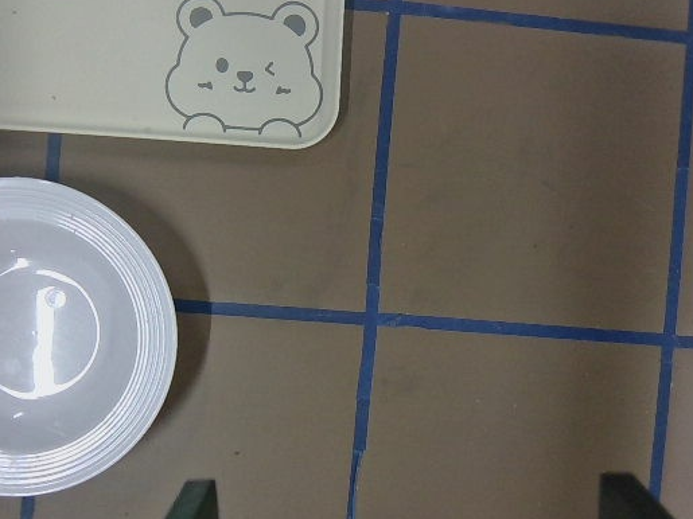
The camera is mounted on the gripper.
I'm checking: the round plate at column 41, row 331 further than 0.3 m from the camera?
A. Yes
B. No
A. Yes
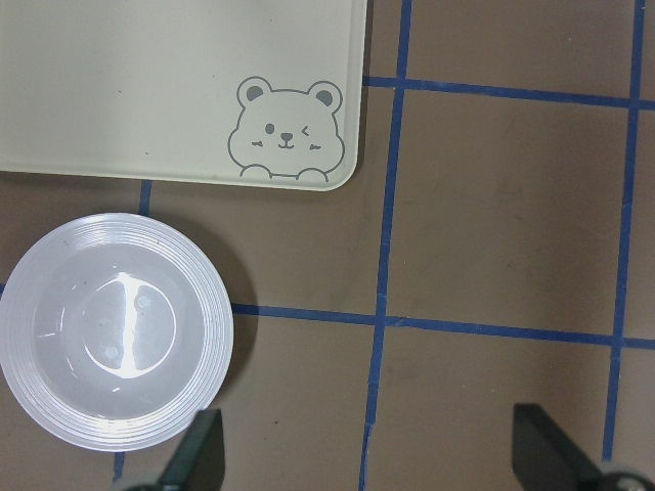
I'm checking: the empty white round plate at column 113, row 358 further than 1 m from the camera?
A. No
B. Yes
A. No
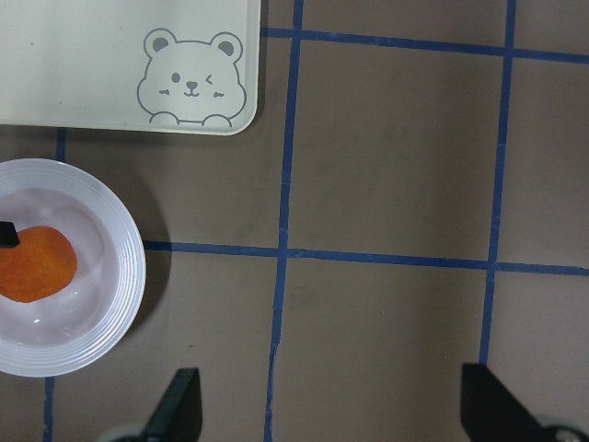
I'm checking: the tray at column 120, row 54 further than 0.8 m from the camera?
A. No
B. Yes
A. No
